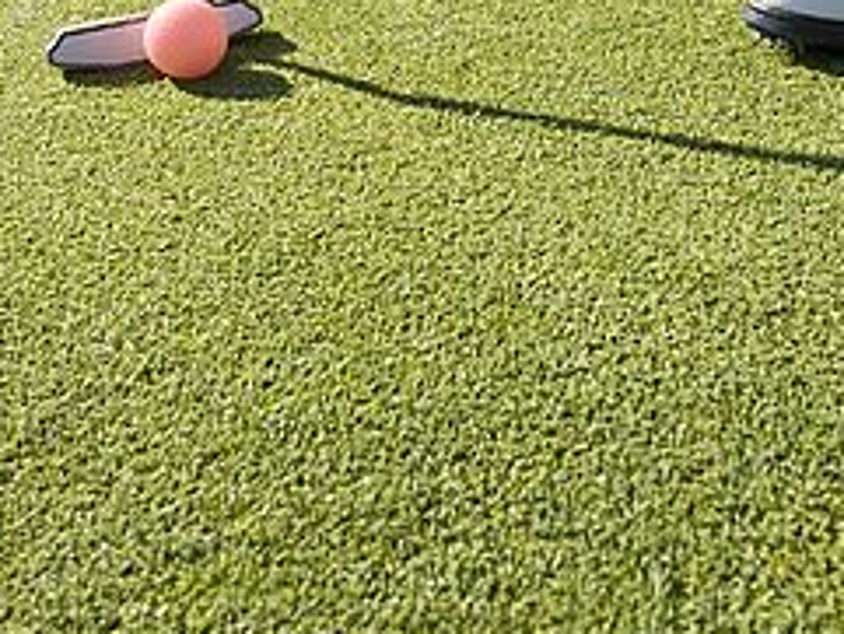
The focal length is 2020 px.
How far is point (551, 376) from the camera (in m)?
0.83
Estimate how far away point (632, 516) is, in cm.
74.8
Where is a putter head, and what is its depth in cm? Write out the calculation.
Position in the image: (127, 40)
Opposite edges: (47, 54), (260, 12)
Apparent span = sqrt((260 - 47)^2 + (54 - 12)^2) = 217 px
True span ≈ 12.8 cm
Depth = focal length * true span / apparent span = 2020 * 12.8 / 217 = 119.2 cm
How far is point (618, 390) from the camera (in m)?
0.81
